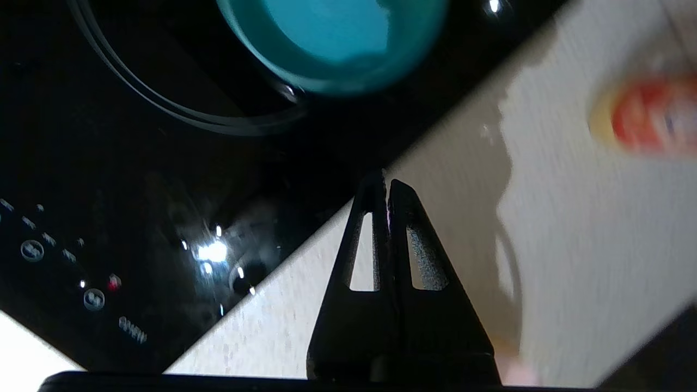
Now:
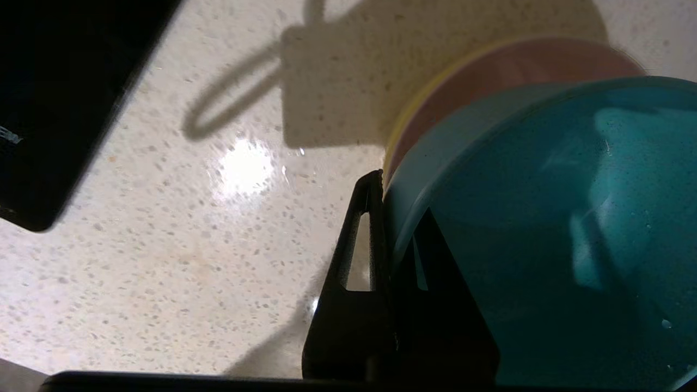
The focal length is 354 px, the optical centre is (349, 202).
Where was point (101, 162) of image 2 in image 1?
[196, 353]
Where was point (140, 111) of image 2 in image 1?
[234, 325]
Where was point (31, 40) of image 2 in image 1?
[187, 282]
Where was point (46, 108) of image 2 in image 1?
[177, 319]
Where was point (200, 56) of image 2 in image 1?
[284, 299]
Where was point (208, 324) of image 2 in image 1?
out of view
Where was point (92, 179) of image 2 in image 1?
[185, 363]
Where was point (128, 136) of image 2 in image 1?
[221, 339]
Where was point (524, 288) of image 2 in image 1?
out of view
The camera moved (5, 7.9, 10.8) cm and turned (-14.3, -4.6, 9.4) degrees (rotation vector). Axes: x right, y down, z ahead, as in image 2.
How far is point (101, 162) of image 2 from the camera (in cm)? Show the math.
Match in image 1: (196, 353)
Lens distortion: small
With the camera's turn undone = (196, 353) rotated by (14.3, 4.6, -9.4) degrees = (256, 272)
Parallax in x = 256 - 101 = 155 px
Pixels from centre = 256 - 349 = -93 px
Depth = (focal length × move right - pixels from centre × move ahead) / parallax = (354 × 5 - (-93) × 10.8) / 155 = (1770 - (-1004.4)) / 155 = 2774.4 / 155 = 17.9 cm
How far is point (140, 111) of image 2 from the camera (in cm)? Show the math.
Match in image 1: (234, 325)
Lens distortion: small
With the camera's turn undone = (234, 325) rotated by (14.3, 4.6, -9.4) degrees = (283, 244)
Parallax in x = 283 - 140 = 143 px
Pixels from centre = 283 - 349 = -66 px
Depth = (focal length × move right - pixels from centre × move ahead) / parallax = (354 × 5 - (-66) × 10.8) / 143 = (1770 - (-712.8)) / 143 = 2482.8 / 143 = 17.4 cm
